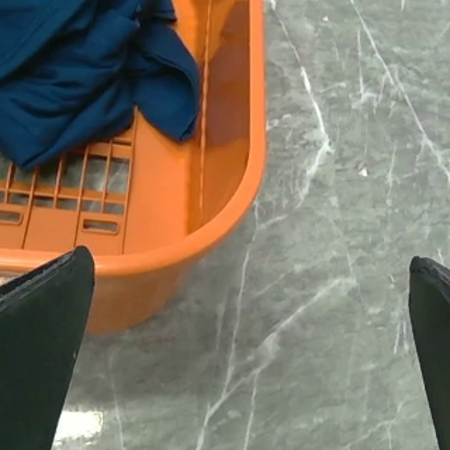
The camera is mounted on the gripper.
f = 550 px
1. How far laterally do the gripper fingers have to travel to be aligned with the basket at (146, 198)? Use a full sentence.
The sideways correction needed to align the end effector with the basket at (146, 198) is 8.8 cm to the left.
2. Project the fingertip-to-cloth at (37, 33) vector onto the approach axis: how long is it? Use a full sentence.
Measured along the approach axis, the fingertips are short of the cloth at (37, 33) by 22.6 cm.
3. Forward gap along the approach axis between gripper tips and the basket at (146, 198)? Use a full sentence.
In the gripper's forward direction, the gap from the tips to the basket at (146, 198) measures 17.7 cm.
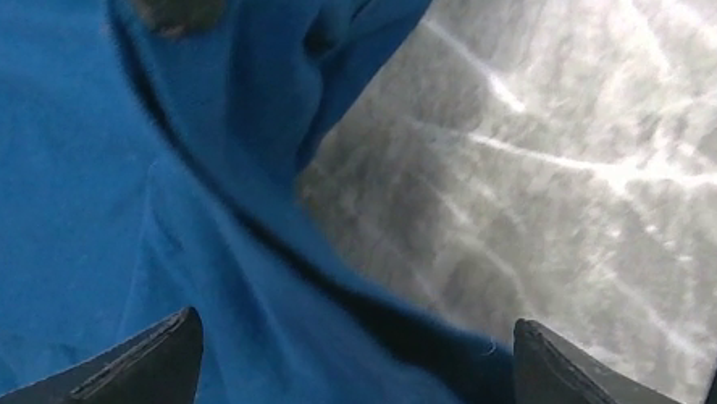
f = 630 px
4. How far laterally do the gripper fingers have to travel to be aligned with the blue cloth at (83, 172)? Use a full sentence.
The sideways correction needed to align the end effector with the blue cloth at (83, 172) is 12.3 cm to the left.
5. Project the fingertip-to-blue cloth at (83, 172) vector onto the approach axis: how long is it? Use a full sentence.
Measured along the approach axis, the fingertips are short of the blue cloth at (83, 172) by 11.6 cm.
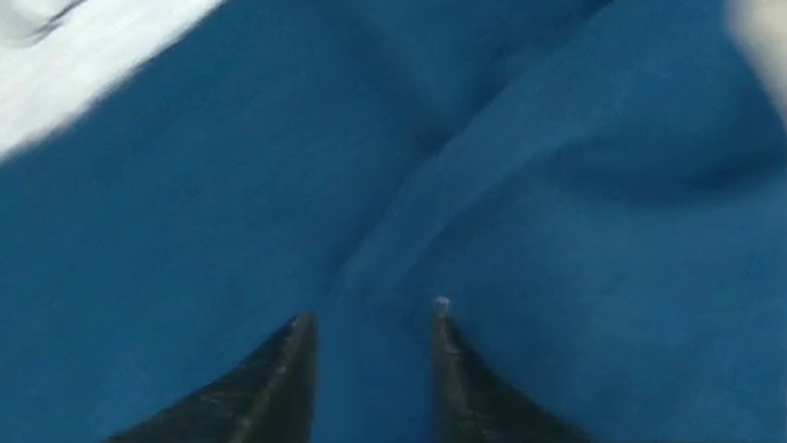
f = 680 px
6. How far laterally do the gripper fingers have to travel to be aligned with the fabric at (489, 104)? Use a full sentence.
The sideways correction needed to align the end effector with the fabric at (489, 104) is 3.1 cm to the right.
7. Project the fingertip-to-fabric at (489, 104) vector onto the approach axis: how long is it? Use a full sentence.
Measured along the approach axis, the fingertips are short of the fabric at (489, 104) by 6.5 cm.
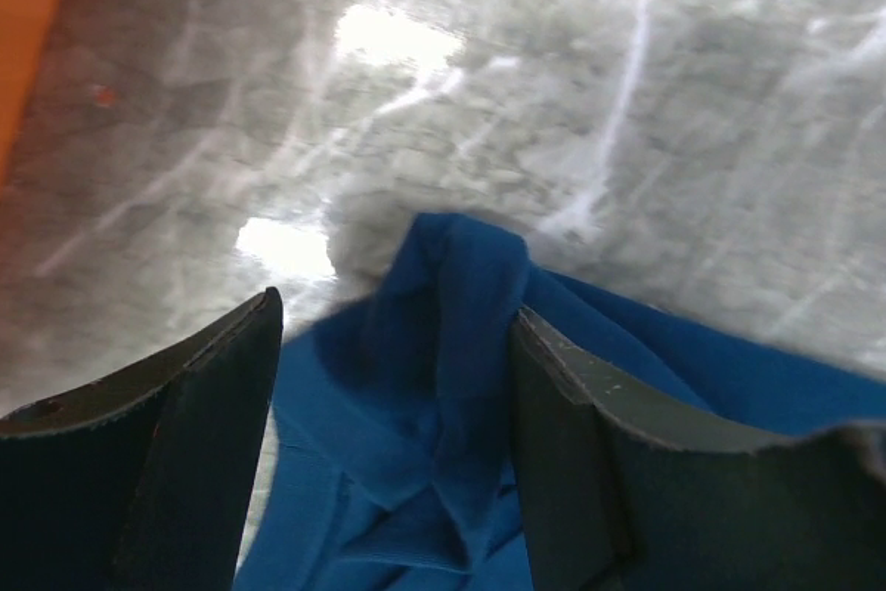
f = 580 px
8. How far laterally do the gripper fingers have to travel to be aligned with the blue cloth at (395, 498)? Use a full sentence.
The sideways correction needed to align the end effector with the blue cloth at (395, 498) is 0.1 cm to the right.
